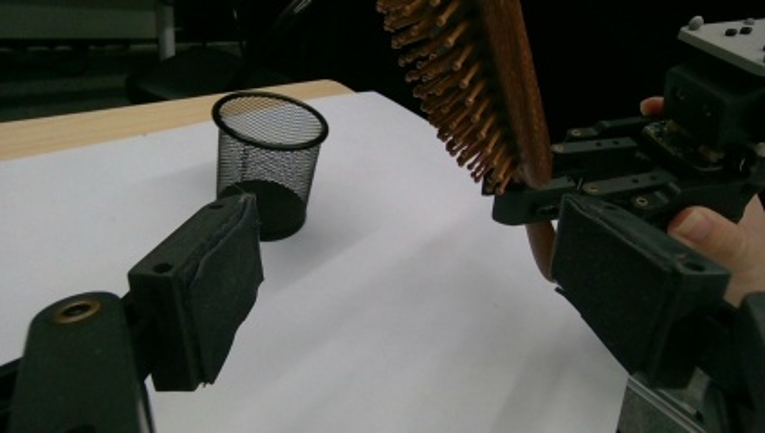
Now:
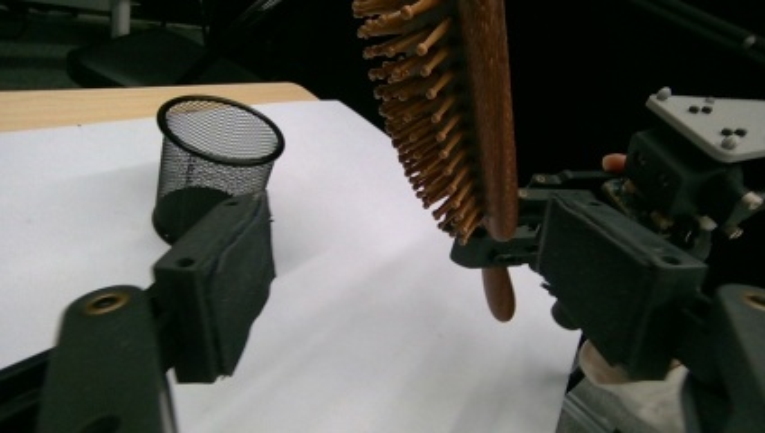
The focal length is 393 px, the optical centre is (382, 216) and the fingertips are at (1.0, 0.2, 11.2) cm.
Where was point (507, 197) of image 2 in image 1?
[537, 137]
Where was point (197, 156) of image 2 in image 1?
[250, 144]
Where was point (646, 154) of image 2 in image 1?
[684, 88]
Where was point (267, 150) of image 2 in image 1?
[314, 134]
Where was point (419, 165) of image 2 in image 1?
[449, 120]
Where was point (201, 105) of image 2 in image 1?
[248, 101]
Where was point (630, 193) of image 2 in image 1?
[673, 133]
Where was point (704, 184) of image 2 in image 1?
[751, 107]
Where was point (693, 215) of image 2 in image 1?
[745, 143]
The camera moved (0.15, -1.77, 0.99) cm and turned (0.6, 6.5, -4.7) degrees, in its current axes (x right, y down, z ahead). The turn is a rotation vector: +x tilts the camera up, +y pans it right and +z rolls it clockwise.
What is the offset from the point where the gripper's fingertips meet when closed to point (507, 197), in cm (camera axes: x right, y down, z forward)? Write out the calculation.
Same point in image 1: (537, 137)
Lens distortion: small
Corrected for the turn = (537, 137) rotated by (-0.6, -6.5, 4.7) degrees = (493, 155)
Parallax in y = 155 - 197 = -42 px
Pixels from centre = 155 - 216 = -61 px
Depth = (focal length · move down - pixels from centre · move ahead) / parallax = (393 · (-1.77) - (-61) · 0.99) / (-42) = (-695.61 - (-60.39)) / (-42) = -635.22 / (-42) = 15.1 cm
Right of the camera = (x - centre x) · depth / focal length = (507 - 382) · 15.1 / 393 = 4.8 cm
Down from the camera = (y - centre y) · depth / focal length = (197 - 216) · 15.1 / 393 = -0.7 cm
Offset = (right, down, depth) - fingertips = (4.8, -0.7, 15.1) - (1.0, 0.2, 11.2) = (3.8, -0.9, 3.9) cm
Would closing now pinch that exact spot? no
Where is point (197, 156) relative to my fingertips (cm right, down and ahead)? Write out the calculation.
Same point in image 1: (250, 144)
Lens distortion: small
Corrected for the turn = (250, 144) rotated by (-0.6, -6.5, 4.7) degrees = (205, 132)
Parallax in y = 132 - 156 = -24 px
Pixels from centre = 132 - 216 = -84 px
Depth = (focal length · move down - pixels from centre · move ahead) / parallax = (393 · (-1.77) - (-84) · 0.99) / (-24) = (-695.61 - (-83.16)) / (-24) = -612.45 / (-24) = 25.5 cm
Right of the camera = (x - centre x) · depth / focal length = (197 - 382) · 25.5 / 393 = -12.0 cm
Down from the camera = (y - centre y) · depth / focal length = (156 - 216) · 25.5 / 393 = -3.9 cm
Offset = (right, down, depth) - fingertips = (-12.0, -3.9, 25.5) - (1.0, 0.2, 11.2) = (-13.0, -4.1, 14.3) cm
Would closing now pinch that exact spot? no
